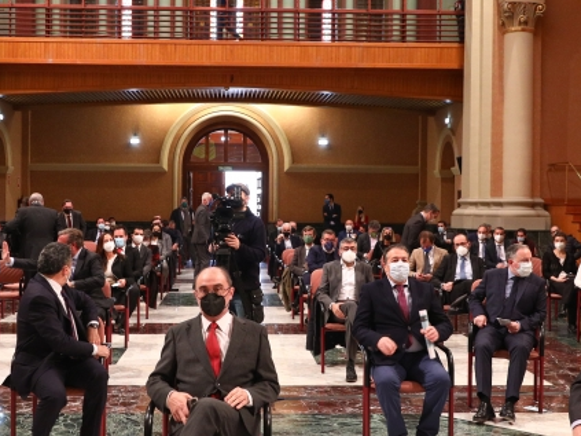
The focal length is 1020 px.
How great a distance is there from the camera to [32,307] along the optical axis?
17.0 ft

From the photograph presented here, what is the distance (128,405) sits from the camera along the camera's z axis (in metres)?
6.81

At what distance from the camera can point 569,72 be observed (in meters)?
16.6

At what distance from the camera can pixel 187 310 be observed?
507 inches

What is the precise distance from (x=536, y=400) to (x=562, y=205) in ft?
32.9

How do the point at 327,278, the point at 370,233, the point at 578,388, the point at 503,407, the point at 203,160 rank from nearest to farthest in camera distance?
the point at 578,388, the point at 503,407, the point at 327,278, the point at 370,233, the point at 203,160

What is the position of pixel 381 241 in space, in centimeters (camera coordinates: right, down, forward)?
(115, 30, 1305)

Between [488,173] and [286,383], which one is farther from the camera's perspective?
[488,173]

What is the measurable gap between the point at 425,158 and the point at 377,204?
159 cm

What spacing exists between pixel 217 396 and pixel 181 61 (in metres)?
13.5

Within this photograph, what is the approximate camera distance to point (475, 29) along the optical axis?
16.5 m

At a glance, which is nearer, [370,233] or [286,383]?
[286,383]

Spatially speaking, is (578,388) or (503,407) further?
(503,407)

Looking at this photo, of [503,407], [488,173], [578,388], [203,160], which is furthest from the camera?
[203,160]

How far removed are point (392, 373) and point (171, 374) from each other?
159cm

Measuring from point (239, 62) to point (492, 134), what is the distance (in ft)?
14.3

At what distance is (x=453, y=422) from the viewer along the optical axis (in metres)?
6.07

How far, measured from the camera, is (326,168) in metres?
24.3

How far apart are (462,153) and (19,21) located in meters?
7.97

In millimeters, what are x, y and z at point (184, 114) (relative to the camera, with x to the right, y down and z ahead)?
(-2497, -2428, 24000)

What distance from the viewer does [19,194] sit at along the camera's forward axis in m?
22.4

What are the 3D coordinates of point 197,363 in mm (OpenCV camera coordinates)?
(-397, 617, 4317)

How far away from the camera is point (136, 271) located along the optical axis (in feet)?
34.2
